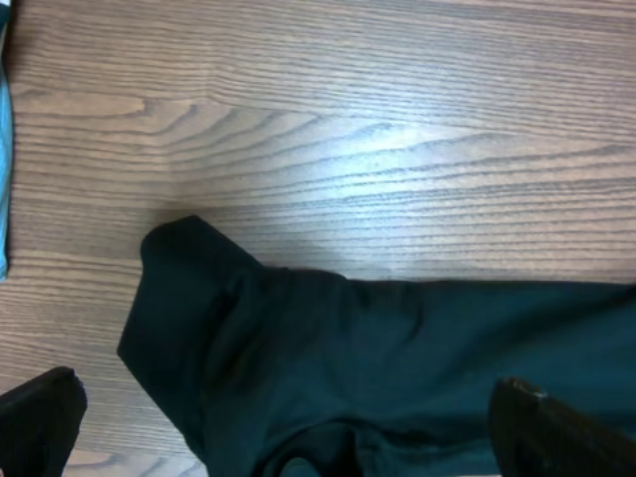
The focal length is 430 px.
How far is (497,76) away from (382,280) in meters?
0.178

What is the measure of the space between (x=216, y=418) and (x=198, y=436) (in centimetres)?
2.5

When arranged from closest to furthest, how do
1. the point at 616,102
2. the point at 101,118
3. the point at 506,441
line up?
the point at 506,441, the point at 101,118, the point at 616,102

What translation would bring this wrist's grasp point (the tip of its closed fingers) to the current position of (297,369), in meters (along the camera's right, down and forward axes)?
(-0.008, 0.064, 0.228)

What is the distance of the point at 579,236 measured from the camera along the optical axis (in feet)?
1.162

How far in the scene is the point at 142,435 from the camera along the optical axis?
0.338 m

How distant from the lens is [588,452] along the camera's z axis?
0.069 meters

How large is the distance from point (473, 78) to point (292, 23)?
0.143m

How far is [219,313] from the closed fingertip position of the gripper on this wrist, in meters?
0.236

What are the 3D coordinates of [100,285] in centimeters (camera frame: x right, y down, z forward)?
(-17.0, 3.7, 32.3)

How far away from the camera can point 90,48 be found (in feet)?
1.004

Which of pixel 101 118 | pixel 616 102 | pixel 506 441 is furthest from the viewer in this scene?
pixel 616 102

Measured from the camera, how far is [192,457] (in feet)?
1.126

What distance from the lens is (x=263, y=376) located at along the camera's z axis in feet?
1.048

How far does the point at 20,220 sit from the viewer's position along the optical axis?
312mm

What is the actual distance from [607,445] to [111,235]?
32.6cm

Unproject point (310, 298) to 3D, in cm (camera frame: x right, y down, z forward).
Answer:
(-0.6, 4.6, 32.9)

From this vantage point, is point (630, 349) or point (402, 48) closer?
point (402, 48)

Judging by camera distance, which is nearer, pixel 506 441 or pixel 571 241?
pixel 506 441

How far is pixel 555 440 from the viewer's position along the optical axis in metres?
0.076

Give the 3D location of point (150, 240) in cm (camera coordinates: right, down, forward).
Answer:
(-12.7, 0.2, 31.6)

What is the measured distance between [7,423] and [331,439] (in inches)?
12.00

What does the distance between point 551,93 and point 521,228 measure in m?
0.105

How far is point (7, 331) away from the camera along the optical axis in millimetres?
319

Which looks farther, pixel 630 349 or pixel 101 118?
pixel 630 349

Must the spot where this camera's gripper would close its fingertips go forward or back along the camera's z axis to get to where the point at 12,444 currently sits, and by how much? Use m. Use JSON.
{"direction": "back", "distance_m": 0.026}

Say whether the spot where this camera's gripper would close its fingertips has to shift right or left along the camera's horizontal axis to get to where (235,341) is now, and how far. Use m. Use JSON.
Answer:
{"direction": "left", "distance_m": 0.055}
